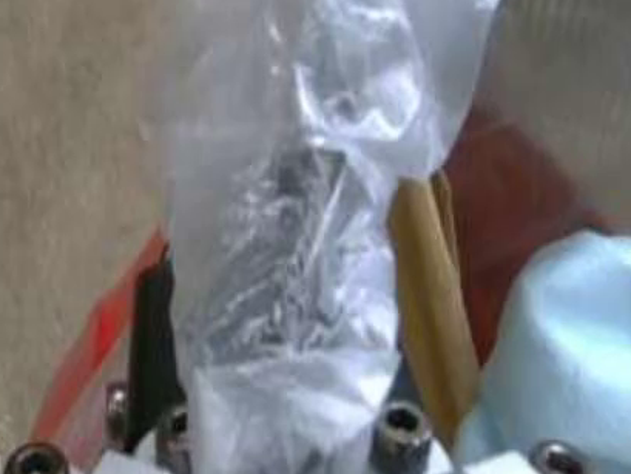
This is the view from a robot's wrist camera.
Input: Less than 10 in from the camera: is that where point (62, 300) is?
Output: nope
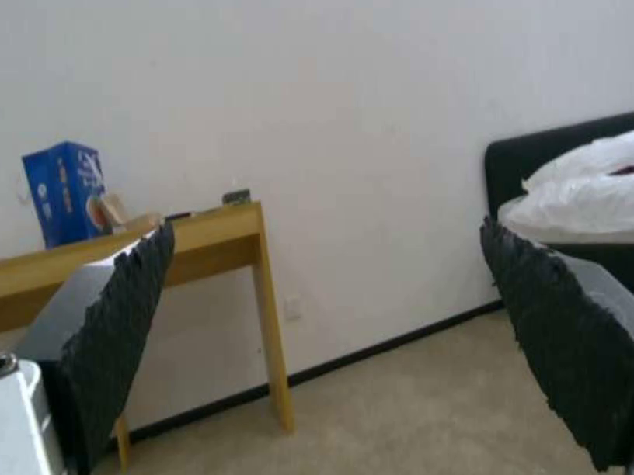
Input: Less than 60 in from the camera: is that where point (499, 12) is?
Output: nope
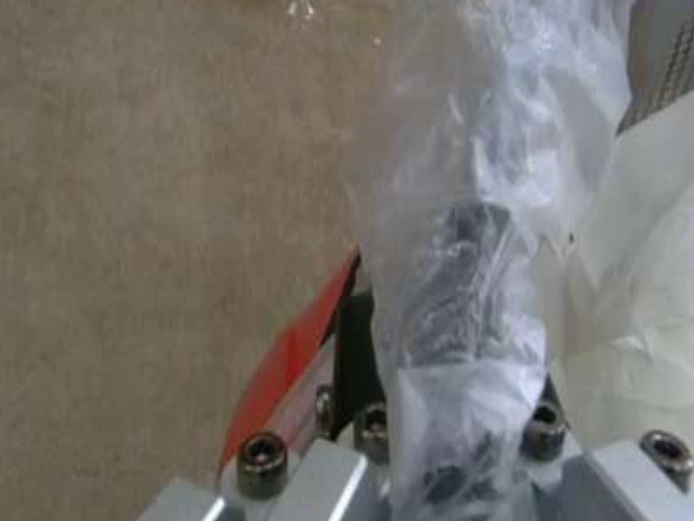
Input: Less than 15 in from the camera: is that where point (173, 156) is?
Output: nope
